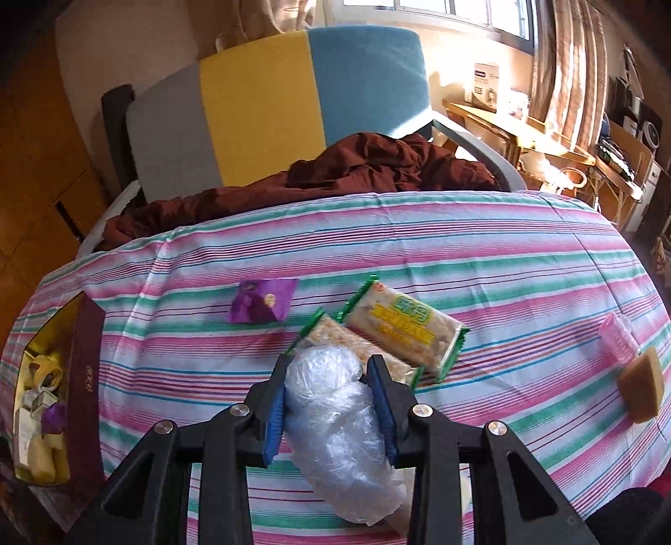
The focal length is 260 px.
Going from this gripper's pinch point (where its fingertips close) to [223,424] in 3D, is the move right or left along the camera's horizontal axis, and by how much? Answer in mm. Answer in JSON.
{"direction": "left", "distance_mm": 34}

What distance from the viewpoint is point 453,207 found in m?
0.339

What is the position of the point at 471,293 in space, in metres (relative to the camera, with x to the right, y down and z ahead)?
(0.152, 0.001, 0.248)

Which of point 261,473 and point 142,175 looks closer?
point 261,473

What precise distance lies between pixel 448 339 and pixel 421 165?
0.471 metres

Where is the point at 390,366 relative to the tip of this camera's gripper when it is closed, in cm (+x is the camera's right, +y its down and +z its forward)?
(4.6, 2.1, 6.4)

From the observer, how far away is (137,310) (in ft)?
0.935

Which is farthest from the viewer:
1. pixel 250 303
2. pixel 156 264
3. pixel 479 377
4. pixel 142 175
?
pixel 142 175

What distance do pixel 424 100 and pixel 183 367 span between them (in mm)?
967

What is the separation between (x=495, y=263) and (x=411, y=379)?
193 millimetres

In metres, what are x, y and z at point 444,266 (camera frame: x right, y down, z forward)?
(0.131, -0.030, 0.273)

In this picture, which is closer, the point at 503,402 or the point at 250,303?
the point at 503,402

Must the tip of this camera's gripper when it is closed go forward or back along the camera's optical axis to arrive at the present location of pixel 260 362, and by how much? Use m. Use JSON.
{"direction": "forward", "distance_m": 0.096}

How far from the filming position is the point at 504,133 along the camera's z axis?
0.559 m

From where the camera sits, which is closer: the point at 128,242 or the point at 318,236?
the point at 318,236

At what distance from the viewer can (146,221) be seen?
0.479 m

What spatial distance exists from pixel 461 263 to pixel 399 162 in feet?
1.101

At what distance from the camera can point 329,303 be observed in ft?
0.850

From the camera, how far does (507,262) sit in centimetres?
26.6

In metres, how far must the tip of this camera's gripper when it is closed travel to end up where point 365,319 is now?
0.104

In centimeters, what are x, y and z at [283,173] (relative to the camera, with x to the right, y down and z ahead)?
(-10.5, -27.1, 53.5)

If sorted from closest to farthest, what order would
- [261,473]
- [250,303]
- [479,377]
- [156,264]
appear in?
[261,473], [479,377], [250,303], [156,264]

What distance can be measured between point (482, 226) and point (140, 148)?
113.6 centimetres

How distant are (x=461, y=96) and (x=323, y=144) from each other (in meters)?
0.777

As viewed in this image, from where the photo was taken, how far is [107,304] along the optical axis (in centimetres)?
30.2

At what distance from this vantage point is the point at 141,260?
0.352 metres

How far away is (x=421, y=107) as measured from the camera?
669 mm
